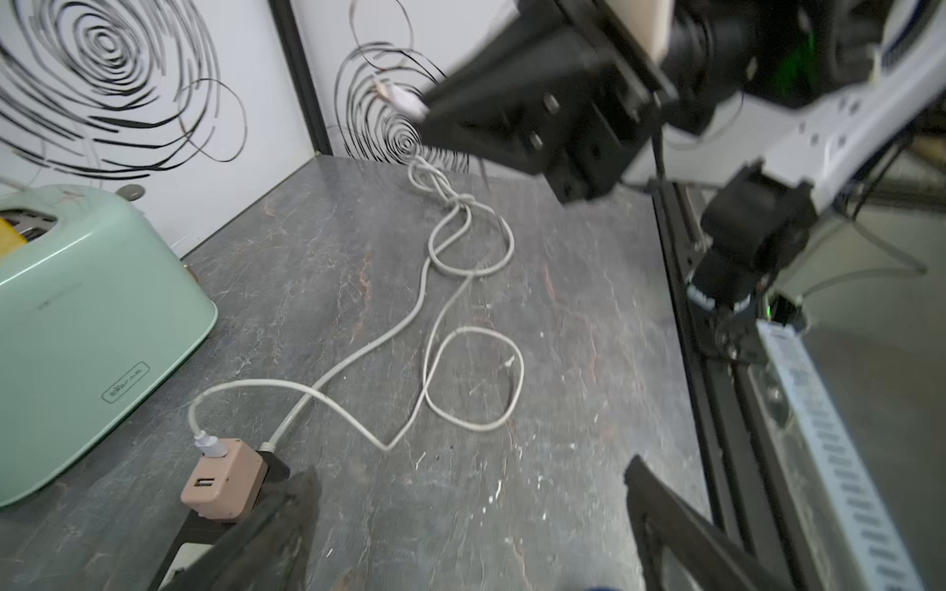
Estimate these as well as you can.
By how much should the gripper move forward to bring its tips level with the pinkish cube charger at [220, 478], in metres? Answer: 0.085 metres
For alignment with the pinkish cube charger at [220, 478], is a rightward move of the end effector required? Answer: No
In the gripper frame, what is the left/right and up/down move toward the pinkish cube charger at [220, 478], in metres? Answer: 0.168 metres left / 0.114 metres down
